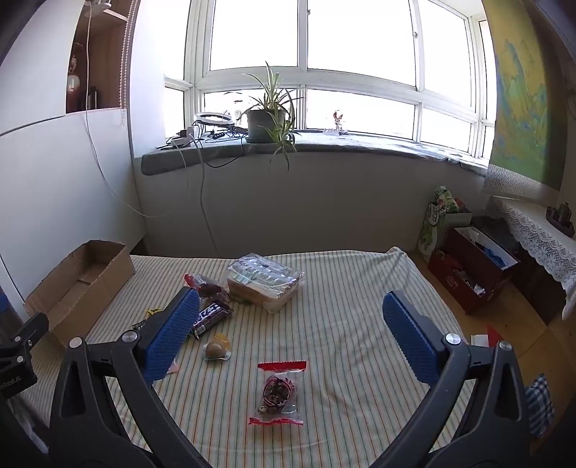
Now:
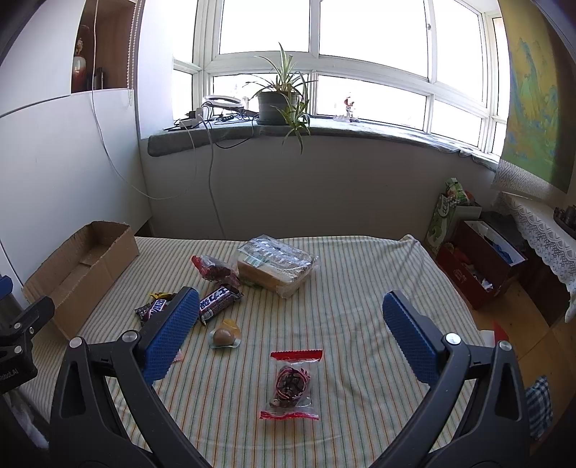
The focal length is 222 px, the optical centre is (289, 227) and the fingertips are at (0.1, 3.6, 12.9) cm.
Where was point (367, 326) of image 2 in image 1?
[351, 338]
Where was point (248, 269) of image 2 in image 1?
[238, 286]
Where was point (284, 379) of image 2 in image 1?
[270, 388]
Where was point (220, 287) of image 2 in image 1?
[211, 304]
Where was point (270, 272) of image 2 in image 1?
[257, 289]
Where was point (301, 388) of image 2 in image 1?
[285, 396]
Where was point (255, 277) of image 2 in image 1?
[244, 293]
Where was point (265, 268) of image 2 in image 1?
[253, 286]
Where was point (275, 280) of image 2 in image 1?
[263, 297]
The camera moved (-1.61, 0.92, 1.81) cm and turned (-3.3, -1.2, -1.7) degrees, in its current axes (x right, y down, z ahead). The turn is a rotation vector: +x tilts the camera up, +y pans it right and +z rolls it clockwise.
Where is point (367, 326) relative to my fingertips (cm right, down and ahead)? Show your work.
Same point in image 1: (351, 338)
Lens distortion: too large to triangulate
Depth by eye ≈ 26.5 cm
Right of the camera ≈ 10.5 cm
Down from the camera ≈ 13.4 cm
From the fingertips = (right, down, depth) - fingertips = (10.5, 13.4, 26.5) - (0.1, 3.6, 12.9) = (10.4, 9.8, 13.6) cm
Between the fingers? no
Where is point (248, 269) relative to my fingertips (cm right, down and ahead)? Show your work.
Same point in image 1: (238, 286)
Lens distortion: small
Without the rotation = (238, 286) rotated by (3.3, 1.2, 1.7) degrees = (242, 271)
Parallax in x = 242 - 248 = -6 px, too small to triangulate
Depth by eye ≈ 33.0 cm
Right of the camera ≈ -6.1 cm
Down from the camera ≈ 6.4 cm
From the fingertips = (right, down, depth) - fingertips = (-6.1, 6.4, 33.0) - (0.1, 3.6, 12.9) = (-6.2, 2.8, 20.1) cm
Between the fingers? no
